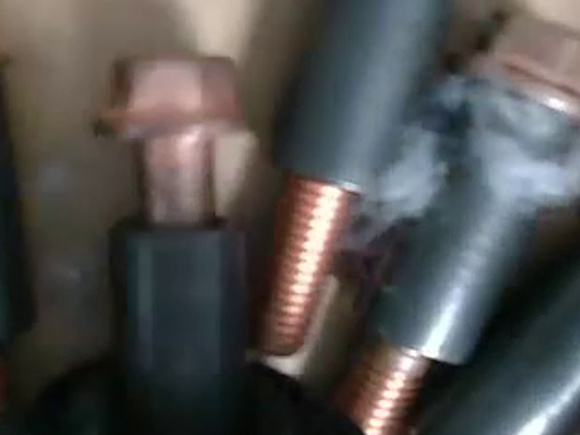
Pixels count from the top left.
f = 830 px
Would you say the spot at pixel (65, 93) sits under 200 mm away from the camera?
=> yes
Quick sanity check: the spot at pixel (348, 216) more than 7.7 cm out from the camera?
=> yes
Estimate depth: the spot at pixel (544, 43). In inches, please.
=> 4.3
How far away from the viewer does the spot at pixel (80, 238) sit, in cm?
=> 11.9
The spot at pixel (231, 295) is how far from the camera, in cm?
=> 10.4
